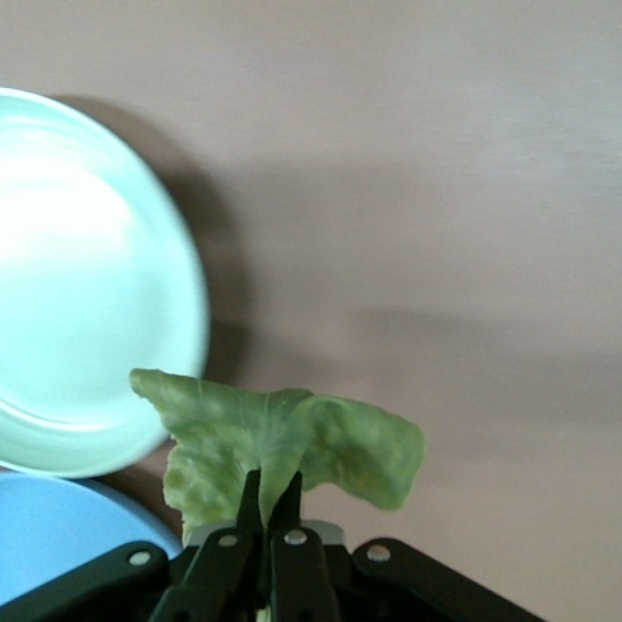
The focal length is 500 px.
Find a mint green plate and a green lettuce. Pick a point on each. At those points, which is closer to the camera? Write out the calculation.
Mint green plate: pixel (33, 272), depth ≈ 26.1 cm
Green lettuce: pixel (279, 442), depth ≈ 15.0 cm
Depths: 15.0 < 26.1
Closer to the camera: green lettuce
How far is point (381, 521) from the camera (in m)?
0.271
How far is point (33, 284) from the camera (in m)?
0.262
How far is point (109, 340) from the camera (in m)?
0.261
